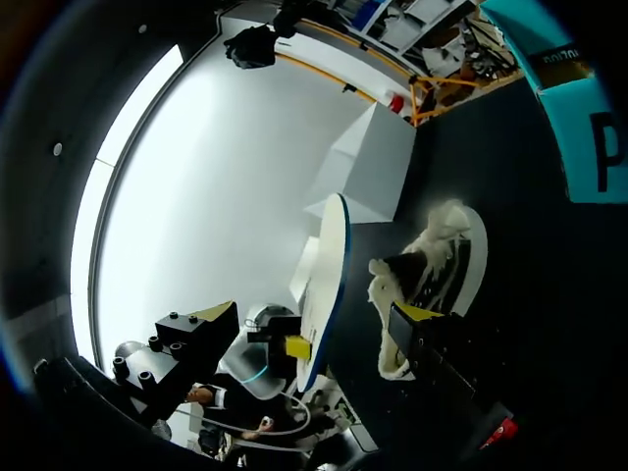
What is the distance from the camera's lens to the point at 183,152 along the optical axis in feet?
4.426

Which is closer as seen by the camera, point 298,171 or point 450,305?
point 450,305

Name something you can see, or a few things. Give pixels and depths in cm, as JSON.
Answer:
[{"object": "insole", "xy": [329, 274], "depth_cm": 20.4}, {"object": "shoe", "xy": [437, 266], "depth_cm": 20.1}]

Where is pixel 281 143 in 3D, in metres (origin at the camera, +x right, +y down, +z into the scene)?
(-0.270, -0.710, 1.524)

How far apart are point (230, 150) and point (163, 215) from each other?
29.51 inches

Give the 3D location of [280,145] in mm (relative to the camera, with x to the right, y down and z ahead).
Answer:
(-277, -692, 1524)

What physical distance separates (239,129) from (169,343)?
5.686ft

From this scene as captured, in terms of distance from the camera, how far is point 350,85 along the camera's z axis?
1155mm

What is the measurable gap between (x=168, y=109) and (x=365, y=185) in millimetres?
1991

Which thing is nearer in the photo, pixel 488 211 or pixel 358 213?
pixel 488 211

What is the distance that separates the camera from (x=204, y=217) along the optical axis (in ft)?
4.639

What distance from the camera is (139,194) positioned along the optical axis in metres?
1.261

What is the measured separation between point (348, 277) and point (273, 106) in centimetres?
157.4

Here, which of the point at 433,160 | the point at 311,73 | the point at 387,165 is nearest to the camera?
the point at 433,160

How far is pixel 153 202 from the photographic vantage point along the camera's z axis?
4.257ft

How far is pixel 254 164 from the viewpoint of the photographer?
1.492 meters

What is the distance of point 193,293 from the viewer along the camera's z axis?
1393mm

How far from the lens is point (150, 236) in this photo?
1.299 meters
